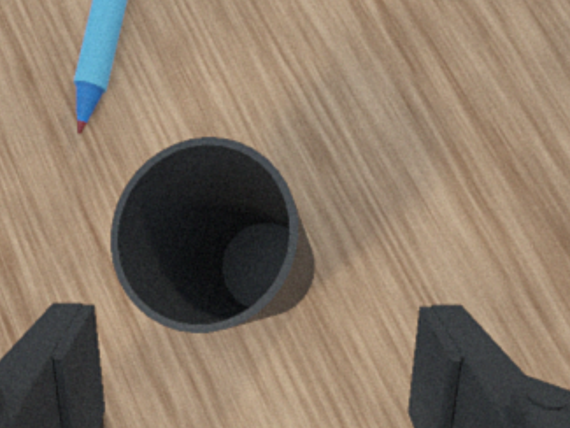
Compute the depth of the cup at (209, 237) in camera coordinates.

The distance between the lens and the cup at (209, 237) is 30.2 cm.

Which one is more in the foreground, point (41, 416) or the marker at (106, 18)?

Between the marker at (106, 18) and point (41, 416), the nearer to the camera turns out to be point (41, 416).

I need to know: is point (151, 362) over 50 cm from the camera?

no

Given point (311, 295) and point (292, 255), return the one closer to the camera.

Depth-wise, of point (311, 295) and point (292, 255), the nearer is point (292, 255).

